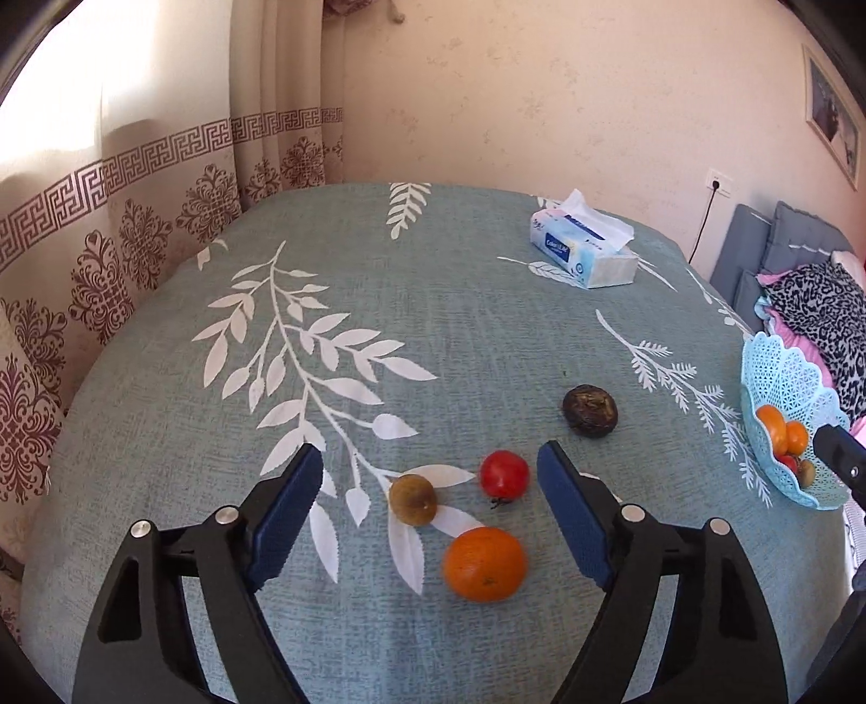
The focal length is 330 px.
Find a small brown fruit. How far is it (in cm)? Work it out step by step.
Position in the image: (413, 499)
Edge pixels: (388, 500), (438, 500)
Apparent size = 438 - 388 = 50 px
Real size ≈ 2.5 cm
Distance from the camera = focal length · real size / apparent size = 330 · 2.5 / 50 = 16.5 cm
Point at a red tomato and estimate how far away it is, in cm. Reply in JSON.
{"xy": [504, 474], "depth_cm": 16.5}
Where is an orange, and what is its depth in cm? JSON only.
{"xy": [485, 564], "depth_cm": 12.3}
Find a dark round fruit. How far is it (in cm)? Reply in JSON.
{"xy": [589, 410], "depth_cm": 20.1}
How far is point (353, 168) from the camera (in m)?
0.980
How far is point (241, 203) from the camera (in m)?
0.486
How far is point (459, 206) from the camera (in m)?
0.449
